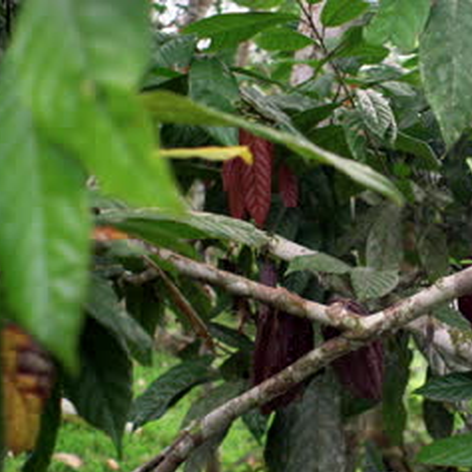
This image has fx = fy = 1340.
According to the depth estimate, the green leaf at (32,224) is 0.784 m from the camera.
